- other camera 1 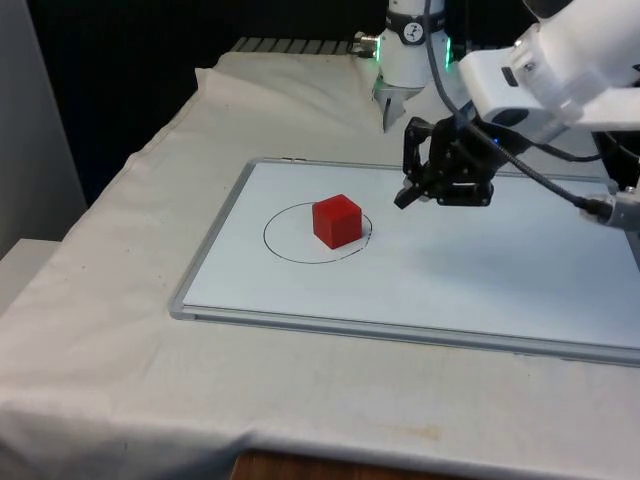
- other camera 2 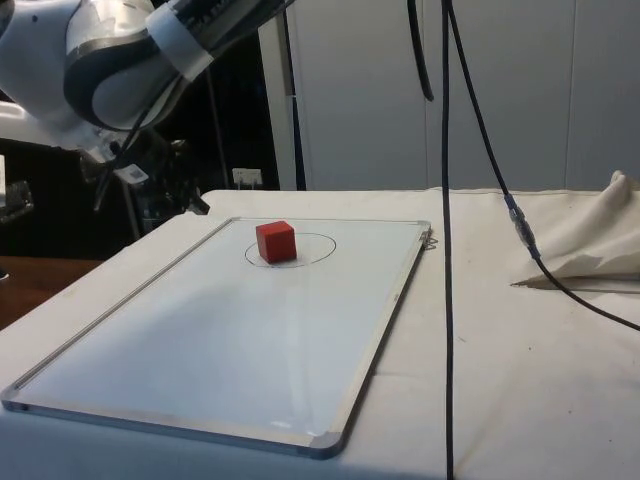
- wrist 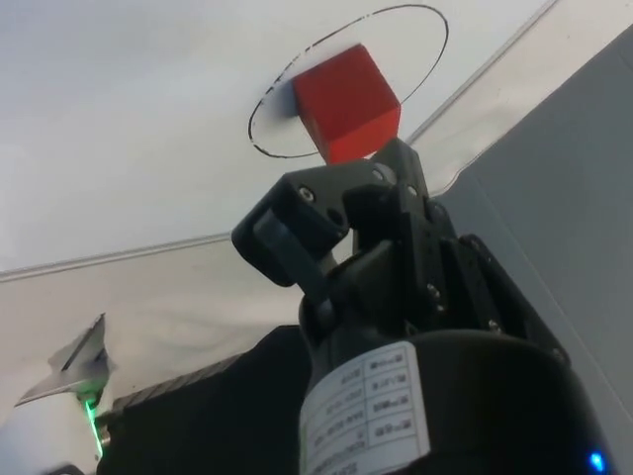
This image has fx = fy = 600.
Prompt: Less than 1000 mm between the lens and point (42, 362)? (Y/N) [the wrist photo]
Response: Y

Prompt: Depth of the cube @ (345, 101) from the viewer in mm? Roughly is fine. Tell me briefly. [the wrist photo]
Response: Approximately 363 mm.

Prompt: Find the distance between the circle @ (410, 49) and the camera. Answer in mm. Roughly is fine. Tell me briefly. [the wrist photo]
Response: Close to 411 mm.

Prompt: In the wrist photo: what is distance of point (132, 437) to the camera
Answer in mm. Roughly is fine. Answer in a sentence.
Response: The depth is 1105 mm.

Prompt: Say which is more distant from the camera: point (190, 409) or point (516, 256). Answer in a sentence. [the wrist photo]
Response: That would be point (516, 256).

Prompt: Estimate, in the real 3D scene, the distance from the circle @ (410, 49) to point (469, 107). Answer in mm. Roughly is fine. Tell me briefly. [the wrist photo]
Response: ~183 mm

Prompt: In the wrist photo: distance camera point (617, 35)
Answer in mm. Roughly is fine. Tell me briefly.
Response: Around 591 mm.

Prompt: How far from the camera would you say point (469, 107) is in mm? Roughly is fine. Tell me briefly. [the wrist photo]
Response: Estimated at 576 mm.

